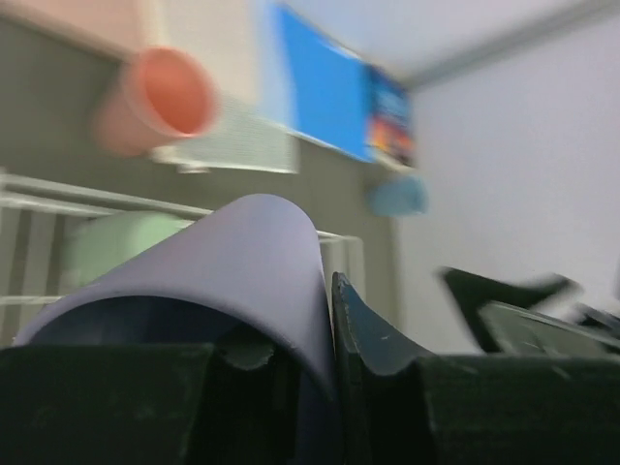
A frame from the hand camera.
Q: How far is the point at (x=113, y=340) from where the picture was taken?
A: 11.3 centimetres
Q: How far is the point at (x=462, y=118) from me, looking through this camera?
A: 85.8 centimetres
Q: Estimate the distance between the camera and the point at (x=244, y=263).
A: 9.8 centimetres
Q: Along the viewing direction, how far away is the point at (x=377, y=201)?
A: 78.9 centimetres
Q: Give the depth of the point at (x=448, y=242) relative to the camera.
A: 84.6 centimetres
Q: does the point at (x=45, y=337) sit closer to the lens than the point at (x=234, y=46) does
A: yes
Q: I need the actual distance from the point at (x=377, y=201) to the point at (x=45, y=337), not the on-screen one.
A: 73.6 centimetres
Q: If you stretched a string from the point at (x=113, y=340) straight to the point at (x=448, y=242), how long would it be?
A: 81.6 centimetres
